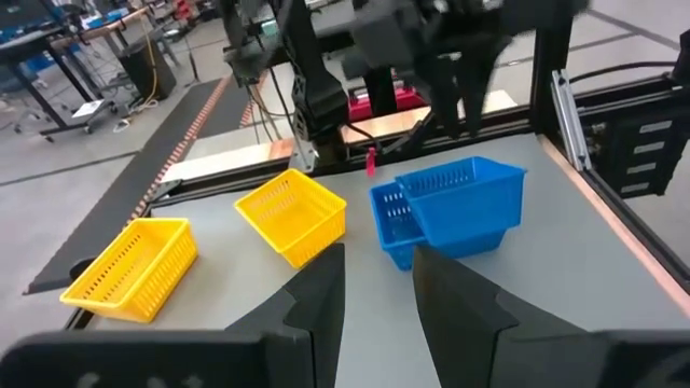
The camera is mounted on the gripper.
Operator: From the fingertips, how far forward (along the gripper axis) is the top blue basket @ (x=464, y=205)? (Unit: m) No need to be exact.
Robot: about 0.24 meters
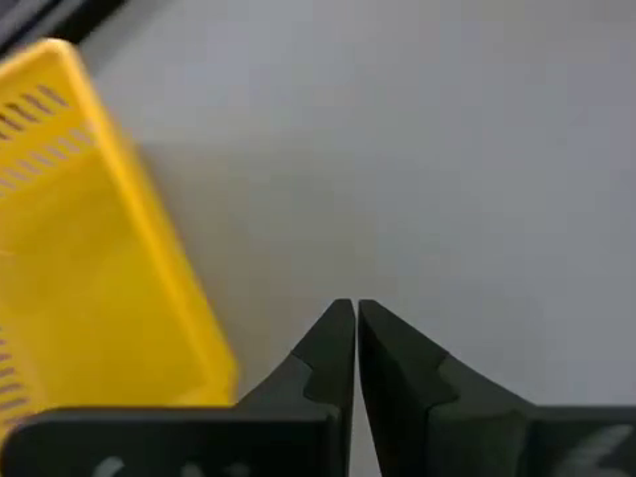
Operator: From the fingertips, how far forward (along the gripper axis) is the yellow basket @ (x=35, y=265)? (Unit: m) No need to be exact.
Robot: about 0.09 meters
